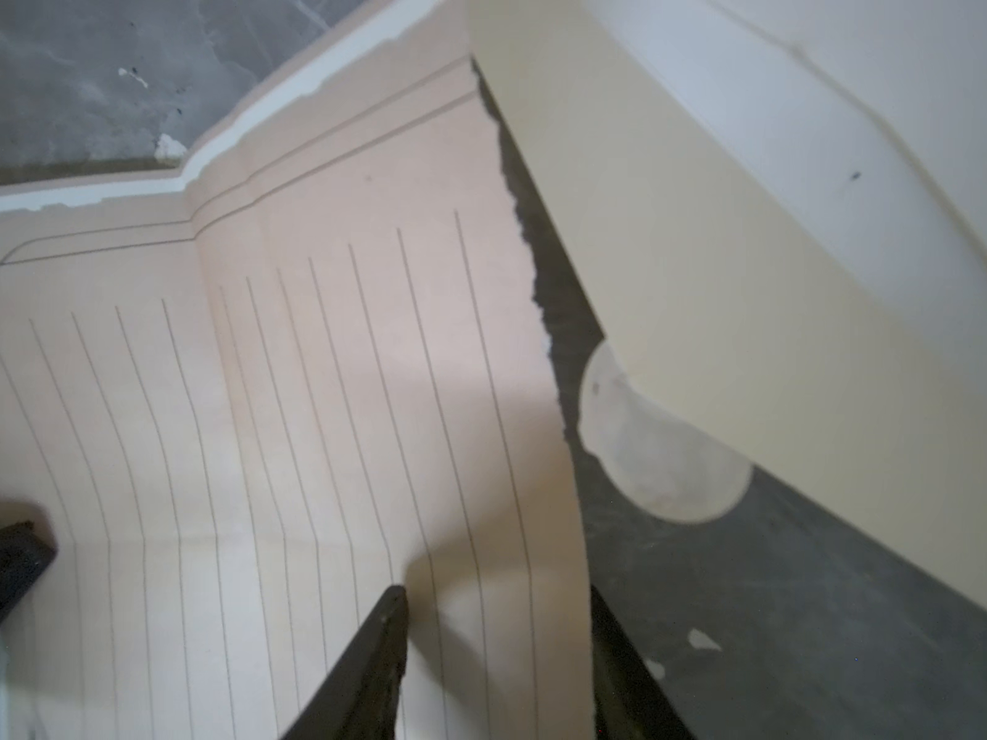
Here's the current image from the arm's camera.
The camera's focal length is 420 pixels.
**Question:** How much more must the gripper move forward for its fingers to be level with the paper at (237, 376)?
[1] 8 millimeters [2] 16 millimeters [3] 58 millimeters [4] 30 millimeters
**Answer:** 4

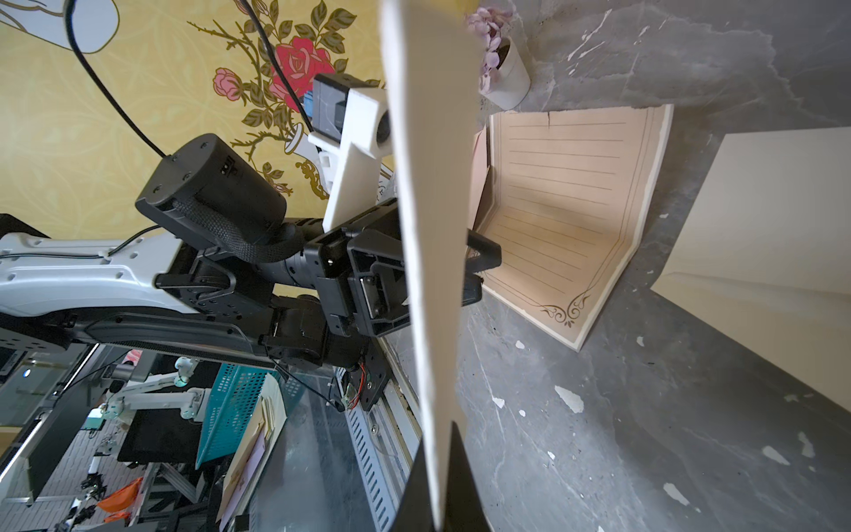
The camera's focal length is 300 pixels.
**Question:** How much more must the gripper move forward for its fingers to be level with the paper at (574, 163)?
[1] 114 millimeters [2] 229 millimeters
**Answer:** 2

